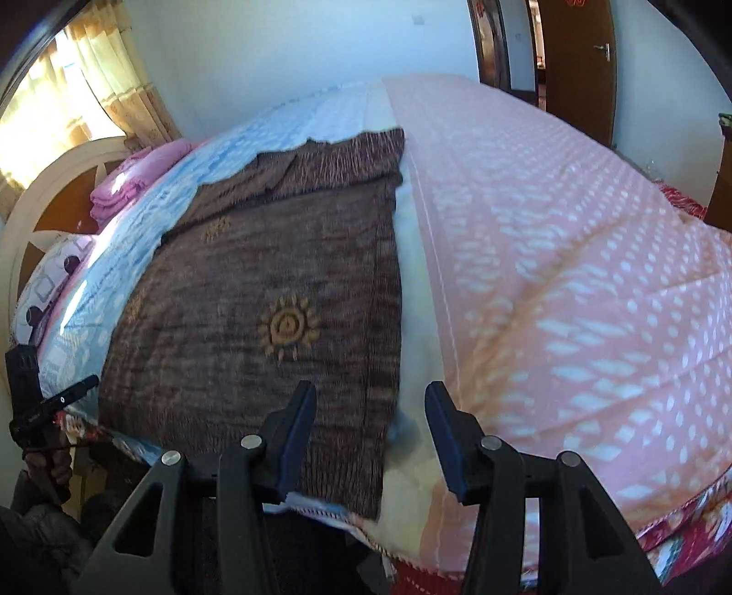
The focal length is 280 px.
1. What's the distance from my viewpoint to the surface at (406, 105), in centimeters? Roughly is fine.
53
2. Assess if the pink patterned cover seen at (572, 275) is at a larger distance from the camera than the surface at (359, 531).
Yes.
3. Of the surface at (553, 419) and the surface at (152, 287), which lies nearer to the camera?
surface at (553, 419)
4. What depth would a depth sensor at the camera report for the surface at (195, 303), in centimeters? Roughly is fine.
25
